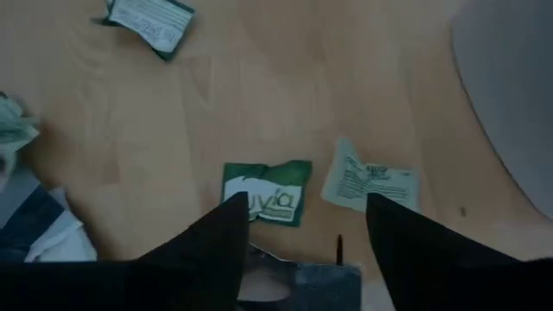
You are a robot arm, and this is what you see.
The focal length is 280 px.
If the gripper moved left, as seen from its wrist camera, would that carry it toward the white printed wrapper at (371, 180)?
=> No.
Would 'it's to the left of the white printed wrapper at (371, 180)' be a correct hint for locating the green wrapper at (264, 203) in this photo?
=> Yes.
